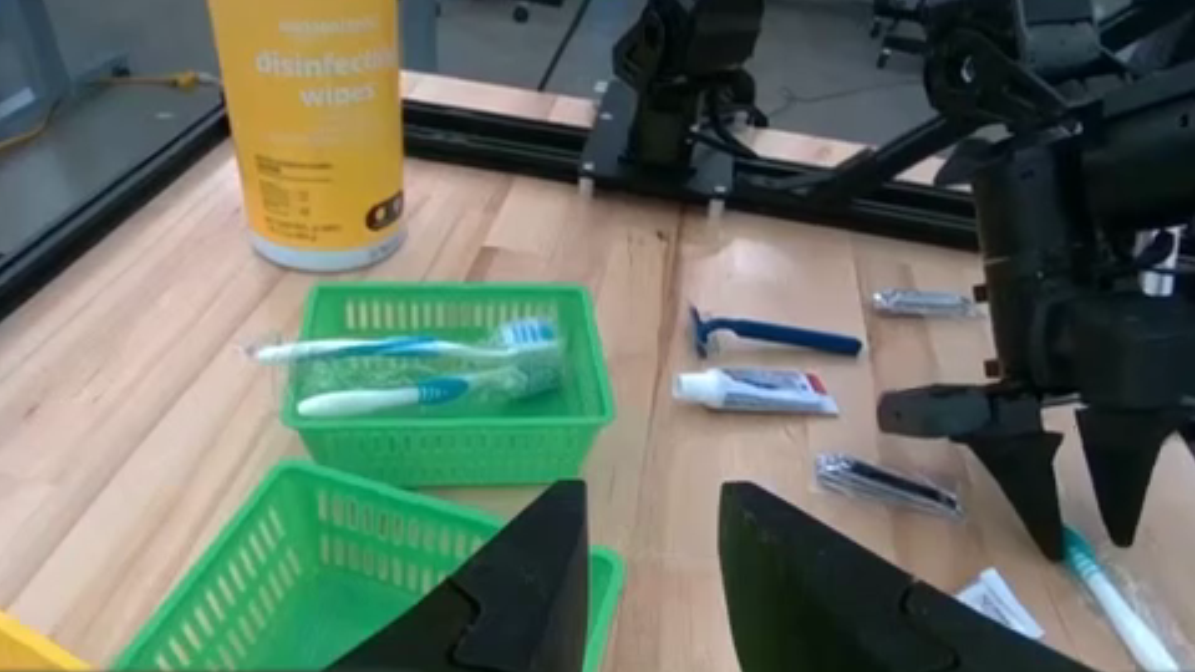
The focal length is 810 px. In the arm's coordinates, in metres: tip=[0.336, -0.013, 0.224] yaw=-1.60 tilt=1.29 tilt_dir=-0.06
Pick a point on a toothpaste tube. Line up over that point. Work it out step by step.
Toothpaste tube: at (730, 389)
Going straight down, the gripper lands: below the picture
Error right in the picture ≈ 0.095 m
Error up in the picture ≈ 0.297 m
Picture right, in the arm's axes = (cos(yaw), sin(yaw)) = (cos(-1.60), sin(-1.60)) = (-0.029, -1.000)
Picture up, in the arm's axes = (-sin(yaw), cos(yaw)) = (1.000, -0.029)
Move = error right × picture right + error up × picture up = 0.095 × (-0.029, -1.000) + 0.297 × (1.000, -0.029) = (0.294, -0.104) m
Goal = tip + move = (0.336, -0.013) + (0.294, -0.104) = (0.630, -0.117) m
Length of the move = √(0.294² + (-0.104)²) = 0.312 m
Lined up to begin with (within 0.02 m)? 0.312 ≥ 0.02, so no
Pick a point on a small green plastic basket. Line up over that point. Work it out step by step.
Small green plastic basket: at (441, 446)
Going straight down, the gripper lands: below the picture
Error right in the picture ≈ -0.058 m
Error up in the picture ≈ 0.214 m
Picture right, in the arm's axes = (cos(yaw), sin(yaw)) = (cos(-1.60), sin(-1.60)) = (-0.029, -1.000)
Picture up, in the arm's axes = (-sin(yaw), cos(yaw)) = (1.000, -0.029)
Move = error right × picture right + error up × picture up = -0.058 × (-0.029, -1.000) + 0.214 × (1.000, -0.029) = (0.216, 0.052) m
Goal = tip + move = (0.336, -0.013) + (0.216, 0.052) = (0.552, 0.039) m
Length of the move = √(0.216² + 0.052²) = 0.222 m
Lined up to begin with (within 0.02 m)? 0.222 ≥ 0.02, so no
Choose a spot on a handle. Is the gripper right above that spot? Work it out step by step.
Handle: at (780, 334)
Going straight down, the gripper lands: below the picture
Error right in the picture ≈ 0.137 m
Error up in the picture ≈ 0.362 m
Picture right, in the arm's axes = (cos(yaw), sin(yaw)) = (cos(-1.60), sin(-1.60)) = (-0.029, -1.000)
Picture up, in the arm's axes = (-sin(yaw), cos(yaw)) = (1.000, -0.029)
Move = error right × picture right + error up × picture up = 0.137 × (-0.029, -1.000) + 0.362 × (1.000, -0.029) = (0.358, -0.147) m
Goal = tip + move = (0.336, -0.013) + (0.358, -0.147) = (0.694, -0.160) m
Length of the move = √(0.358² + (-0.147)²) = 0.387 m
Lined up (within 0.02 m)? 0.387 ≥ 0.02, so no
